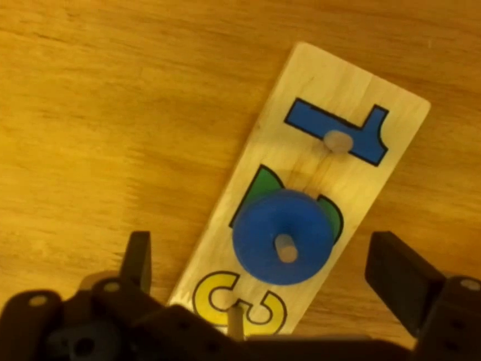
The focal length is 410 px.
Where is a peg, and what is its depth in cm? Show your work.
Location: (285, 249)
Endpoints: (280, 235), (291, 262)
Span in the image = √((291 - 280)² + (262 - 235)²) = 29 px
True span ≈ 1.1 cm
Distance from the camera = focal length · true span / span in the image = 410 · 1.1 / 29 = 15.6 cm
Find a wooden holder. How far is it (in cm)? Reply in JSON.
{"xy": [344, 80], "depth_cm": 15.0}
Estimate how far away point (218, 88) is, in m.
0.160
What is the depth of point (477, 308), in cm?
10.5
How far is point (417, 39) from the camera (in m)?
0.149
